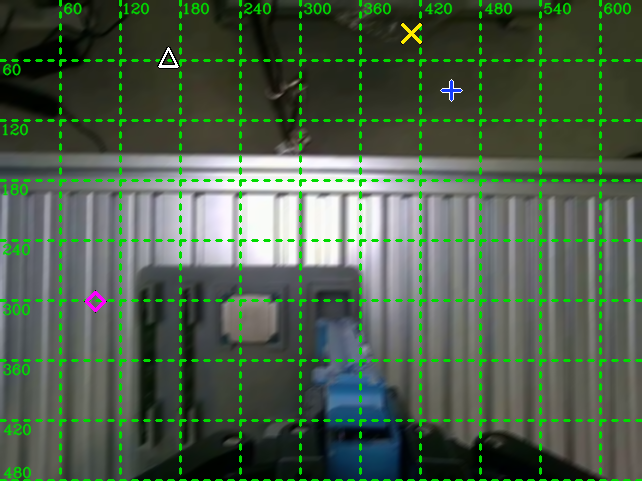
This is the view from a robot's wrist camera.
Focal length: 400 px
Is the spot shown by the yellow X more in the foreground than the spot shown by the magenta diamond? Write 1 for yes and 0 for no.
0
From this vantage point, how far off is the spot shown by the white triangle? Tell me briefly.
Maybe 1.209 m.
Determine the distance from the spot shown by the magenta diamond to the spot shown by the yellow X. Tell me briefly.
Roughly 1.215 m.
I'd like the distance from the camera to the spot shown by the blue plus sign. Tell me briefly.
Roughly 1.228 m.
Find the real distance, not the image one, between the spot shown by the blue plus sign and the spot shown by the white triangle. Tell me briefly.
Around 0.887 m, point to point.
